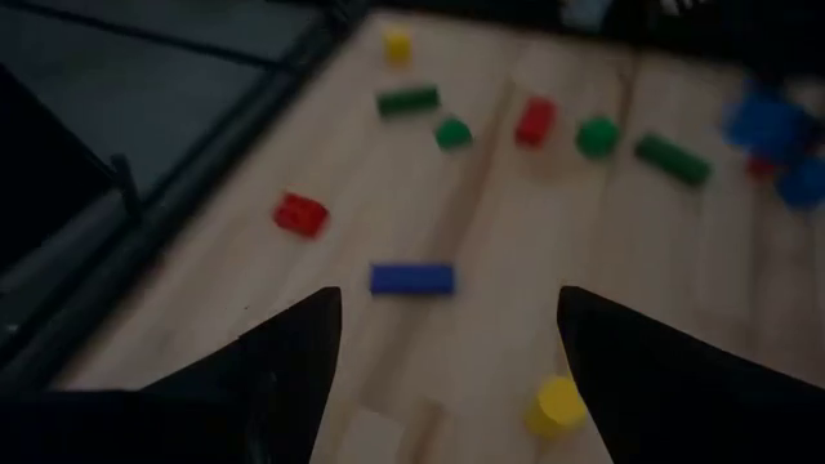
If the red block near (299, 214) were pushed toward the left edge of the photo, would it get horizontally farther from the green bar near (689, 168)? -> yes
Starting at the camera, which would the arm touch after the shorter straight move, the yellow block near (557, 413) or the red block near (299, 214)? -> the yellow block
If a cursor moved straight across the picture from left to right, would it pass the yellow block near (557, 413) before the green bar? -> yes
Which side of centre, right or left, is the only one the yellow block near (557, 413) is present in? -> right
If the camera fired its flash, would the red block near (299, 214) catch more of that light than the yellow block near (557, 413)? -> no
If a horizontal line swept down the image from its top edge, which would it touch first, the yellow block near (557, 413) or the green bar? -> the green bar
